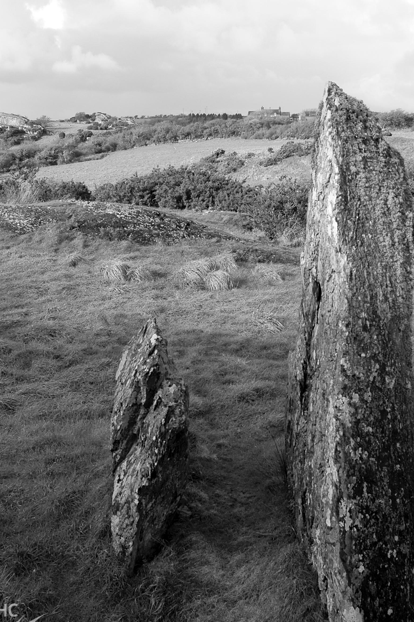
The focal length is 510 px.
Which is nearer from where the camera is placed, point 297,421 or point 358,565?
point 358,565

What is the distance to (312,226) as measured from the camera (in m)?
4.47

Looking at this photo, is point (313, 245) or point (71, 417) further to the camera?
point (71, 417)

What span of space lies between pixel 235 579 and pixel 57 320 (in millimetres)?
6312

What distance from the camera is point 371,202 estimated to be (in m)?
3.85

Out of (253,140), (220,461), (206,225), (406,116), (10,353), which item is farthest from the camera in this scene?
(406,116)

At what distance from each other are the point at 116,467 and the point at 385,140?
12.2 ft

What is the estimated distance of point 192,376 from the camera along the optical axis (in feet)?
24.2

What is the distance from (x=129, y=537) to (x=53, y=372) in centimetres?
383

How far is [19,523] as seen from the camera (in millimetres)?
4417

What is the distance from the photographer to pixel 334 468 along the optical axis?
3.37m

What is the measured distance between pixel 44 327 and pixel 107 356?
1492mm

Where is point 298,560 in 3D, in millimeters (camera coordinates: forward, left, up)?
(3855, -706, -1931)

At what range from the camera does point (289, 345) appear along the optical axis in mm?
8608

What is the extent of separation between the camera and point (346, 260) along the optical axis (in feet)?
12.4

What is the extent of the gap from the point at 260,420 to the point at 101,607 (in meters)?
3.11

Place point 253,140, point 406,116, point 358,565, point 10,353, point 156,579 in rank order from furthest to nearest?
point 406,116, point 253,140, point 10,353, point 156,579, point 358,565

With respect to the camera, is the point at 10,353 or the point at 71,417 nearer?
the point at 71,417

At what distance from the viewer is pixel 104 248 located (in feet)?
43.6

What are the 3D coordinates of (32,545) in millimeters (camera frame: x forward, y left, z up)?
(4170, 1432, -1926)

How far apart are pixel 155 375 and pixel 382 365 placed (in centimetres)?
207

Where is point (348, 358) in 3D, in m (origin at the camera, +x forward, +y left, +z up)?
(3.53, -1.00, -0.33)

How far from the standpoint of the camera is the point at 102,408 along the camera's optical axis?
648 centimetres
